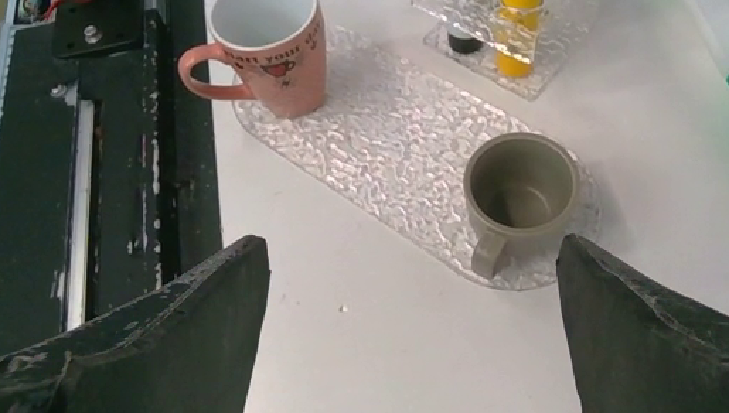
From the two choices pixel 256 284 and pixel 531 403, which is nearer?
pixel 256 284

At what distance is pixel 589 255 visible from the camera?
122mm

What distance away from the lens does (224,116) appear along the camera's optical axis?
0.463m

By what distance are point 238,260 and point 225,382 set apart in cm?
2.3

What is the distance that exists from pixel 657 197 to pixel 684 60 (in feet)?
0.405

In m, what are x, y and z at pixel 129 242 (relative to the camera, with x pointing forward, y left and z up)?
(0.422, 0.155, -0.023)

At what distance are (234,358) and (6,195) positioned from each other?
1.303ft

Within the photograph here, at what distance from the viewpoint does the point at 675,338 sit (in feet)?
0.269

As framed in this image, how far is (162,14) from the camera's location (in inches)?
20.98

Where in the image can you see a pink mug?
[266, 30]

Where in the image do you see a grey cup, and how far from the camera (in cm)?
[517,194], 38.4 cm

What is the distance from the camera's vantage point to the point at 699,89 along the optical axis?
42.0cm

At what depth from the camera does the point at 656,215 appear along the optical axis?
0.381 m

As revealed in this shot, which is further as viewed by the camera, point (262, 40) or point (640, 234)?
point (262, 40)

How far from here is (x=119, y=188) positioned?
17.47 inches

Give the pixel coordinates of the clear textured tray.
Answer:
(381,142)

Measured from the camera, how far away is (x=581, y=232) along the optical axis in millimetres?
384

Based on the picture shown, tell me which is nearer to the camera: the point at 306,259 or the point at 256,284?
the point at 256,284

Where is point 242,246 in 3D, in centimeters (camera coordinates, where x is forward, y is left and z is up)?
(13.5, 2.6, -0.9)

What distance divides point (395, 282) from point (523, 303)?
0.261 ft
